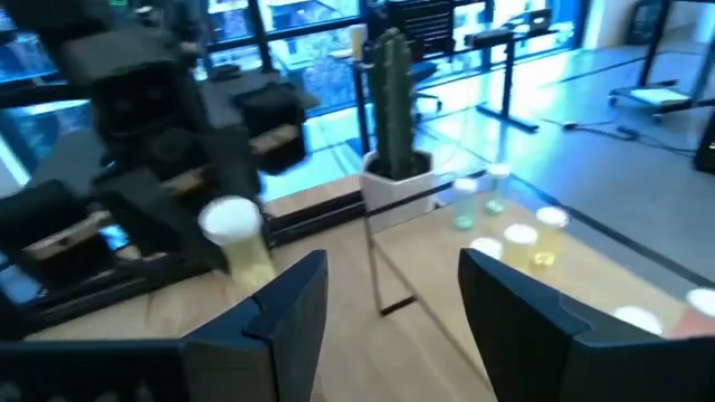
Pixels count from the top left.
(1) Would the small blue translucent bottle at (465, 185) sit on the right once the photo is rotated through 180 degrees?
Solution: No
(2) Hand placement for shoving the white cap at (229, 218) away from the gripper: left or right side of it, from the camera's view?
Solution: Right
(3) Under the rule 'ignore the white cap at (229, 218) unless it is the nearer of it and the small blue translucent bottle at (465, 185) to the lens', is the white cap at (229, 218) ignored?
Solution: No
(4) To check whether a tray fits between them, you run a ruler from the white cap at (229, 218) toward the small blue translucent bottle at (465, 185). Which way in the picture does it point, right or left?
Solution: Right
